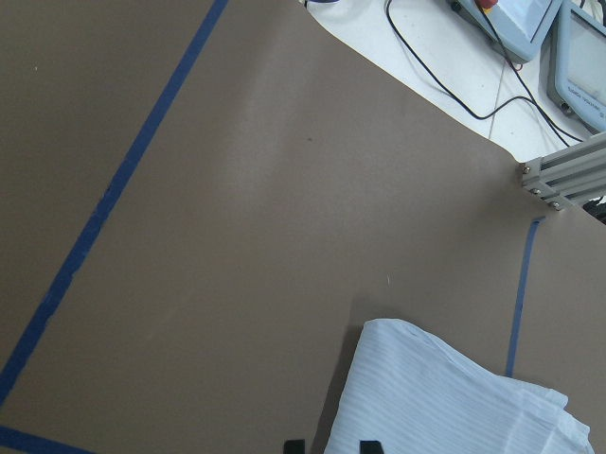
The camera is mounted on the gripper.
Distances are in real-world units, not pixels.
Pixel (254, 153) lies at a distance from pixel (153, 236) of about 10.7 centimetres.
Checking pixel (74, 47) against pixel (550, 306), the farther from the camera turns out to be pixel (550, 306).
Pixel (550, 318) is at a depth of 47.7 centimetres.
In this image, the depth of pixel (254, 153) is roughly 36.6 centimetres.
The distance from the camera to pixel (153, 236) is 31.7 centimetres.
